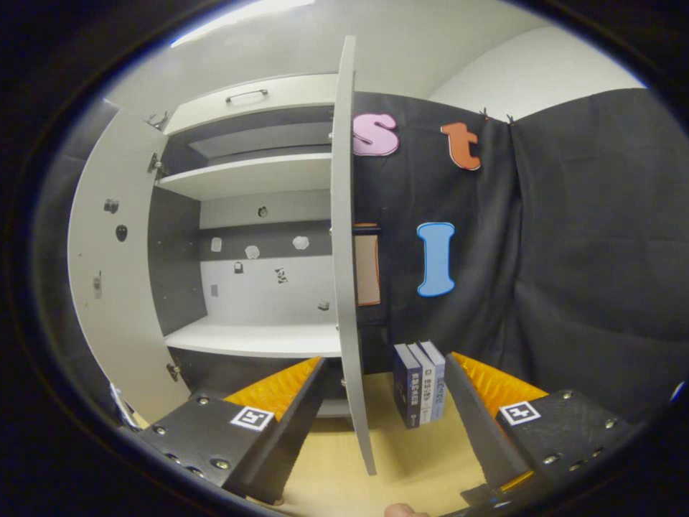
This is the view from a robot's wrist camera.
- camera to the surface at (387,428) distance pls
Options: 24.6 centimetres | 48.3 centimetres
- 48.3 centimetres
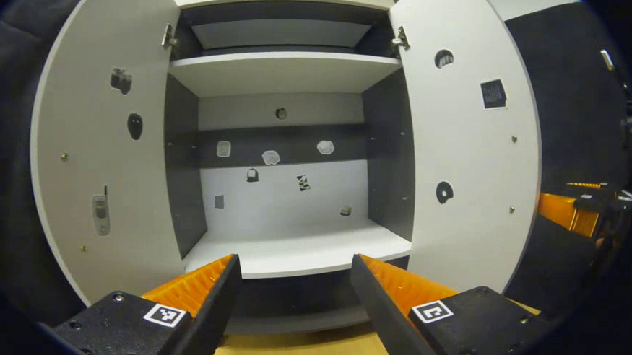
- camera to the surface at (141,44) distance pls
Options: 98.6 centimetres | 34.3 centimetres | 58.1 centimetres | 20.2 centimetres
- 20.2 centimetres
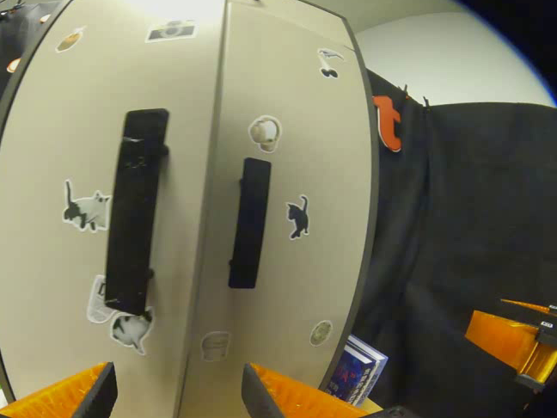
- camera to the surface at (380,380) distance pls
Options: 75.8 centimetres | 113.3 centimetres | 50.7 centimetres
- 75.8 centimetres
